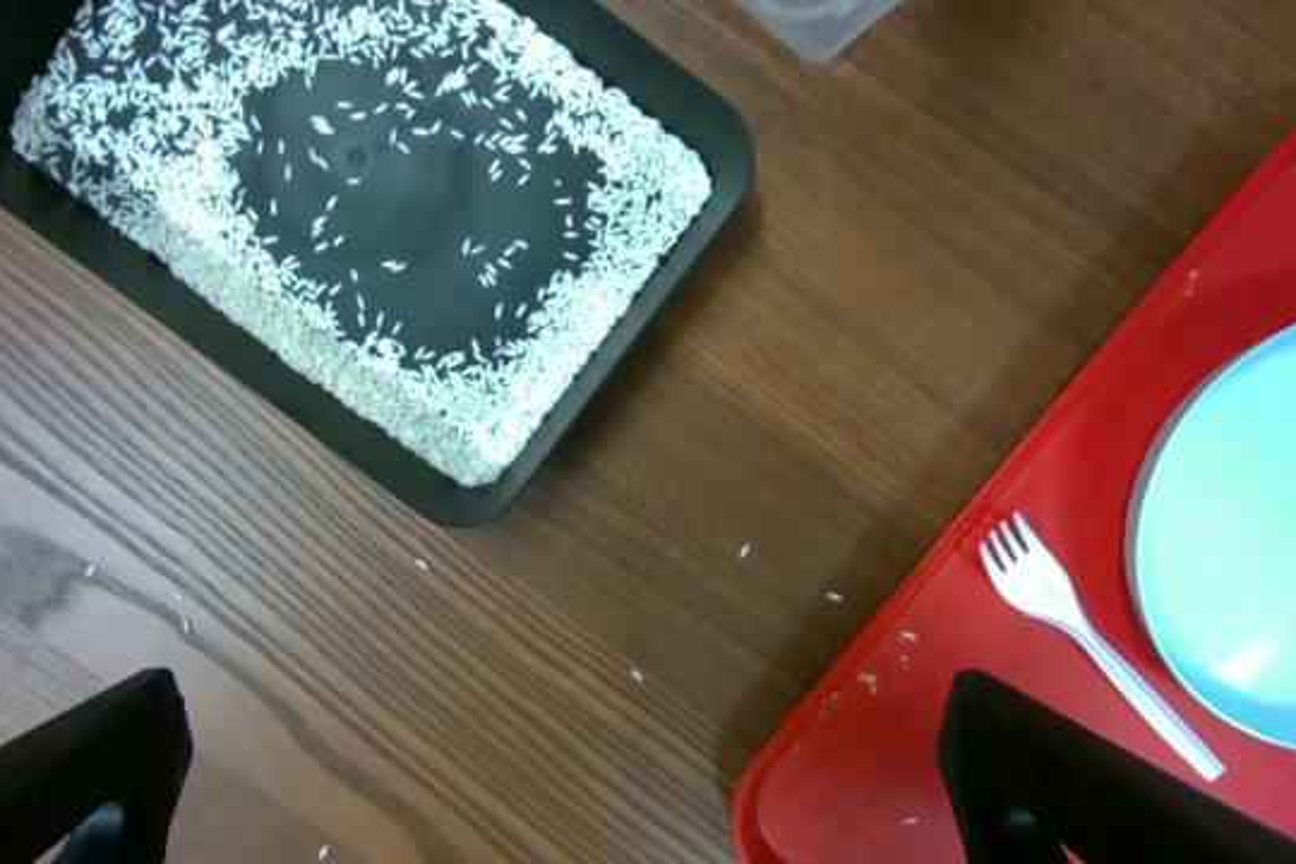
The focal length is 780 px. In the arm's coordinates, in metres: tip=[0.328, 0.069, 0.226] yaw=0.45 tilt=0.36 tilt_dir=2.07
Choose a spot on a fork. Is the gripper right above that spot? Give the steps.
Fork: at (1030, 577)
Where the gripper would land: (579, 459)
Offset right in the picture ≈ 0.192 m
Offset up in the picture ≈ -0.048 m
Picture right, in the arm's axes = (cos(yaw), sin(yaw)) = (cos(0.45), sin(0.45)) = (0.900, 0.435)
Picture up, in the arm's axes = (-sin(yaw), cos(yaw)) = (-0.435, 0.900)
Move = offset right * picture right + offset up * picture up = 0.192 * (0.900, 0.435) + (-0.048) * (-0.435, 0.900) = (0.194, 0.040) m
Target = tip + move = (0.328, 0.069) + (0.194, 0.040) = (0.522, 0.109) m
Length of the move = sqrt(0.194^2 + 0.040^2) = 0.198 m
Lined up (within 0.02 m)? 0.198 >= 0.02, so no
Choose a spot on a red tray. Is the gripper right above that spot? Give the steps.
Red tray: at (843, 800)
Where the gripper would land: (579, 459)
Offset right in the picture ≈ 0.120 m
Offset up in the picture ≈ -0.154 m
Picture right, in the arm's axes = (cos(yaw), sin(yaw)) = (cos(0.45), sin(0.45)) = (0.900, 0.435)
Picture up, in the arm's axes = (-sin(yaw), cos(yaw)) = (-0.435, 0.900)
Move = offset right * picture right + offset up * picture up = 0.120 * (0.900, 0.435) + (-0.154) * (-0.435, 0.900) = (0.175, -0.086) m
Target = tip + move = (0.328, 0.069) + (0.175, -0.086) = (0.503, -0.017) m
Length of the move = sqrt(0.175^2 + (-0.086)^2) = 0.195 m
Lined up (within 0.02 m)? 0.195 >= 0.02, so no
